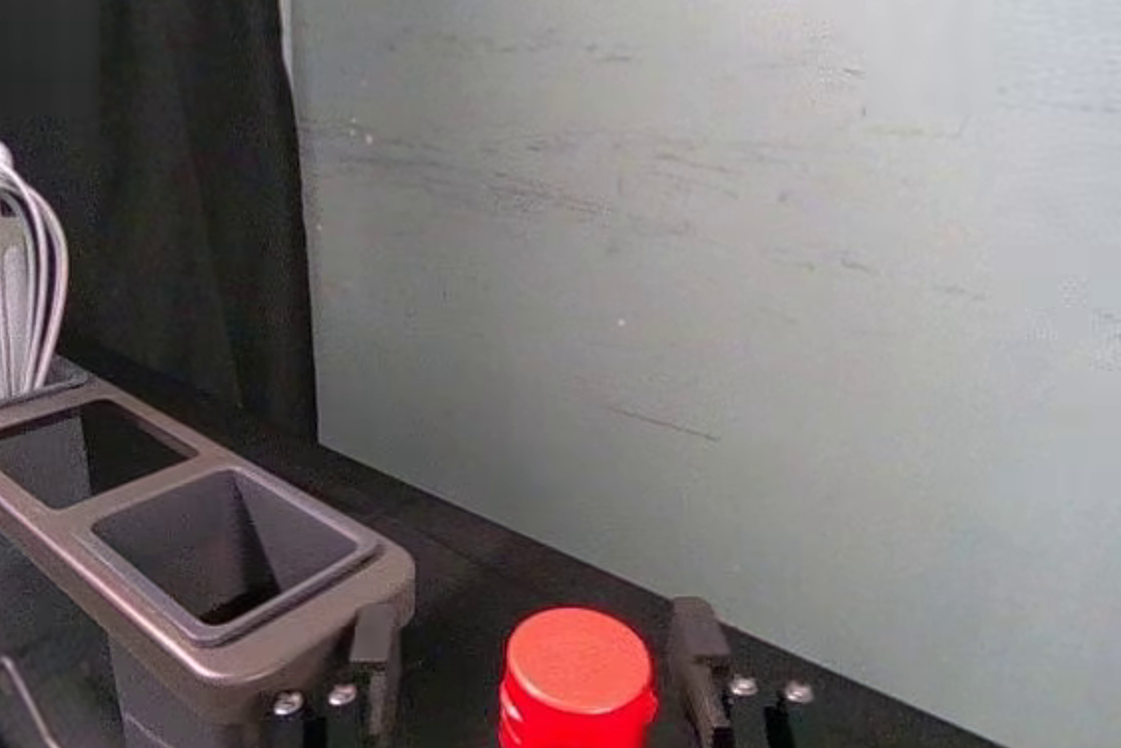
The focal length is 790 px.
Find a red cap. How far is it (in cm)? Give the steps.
Position in the image: (577, 701)
Edge pixels: (499, 700), (657, 700)
Size in pixels = 657 - 499 = 158 px
True size ~ 3.1 cm
Distance = focal length * true size / size in pixels = 790 * 3.1 / 158 = 15.5 cm
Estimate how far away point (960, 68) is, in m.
0.534
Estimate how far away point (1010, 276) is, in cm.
55.0
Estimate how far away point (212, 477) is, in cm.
22.7
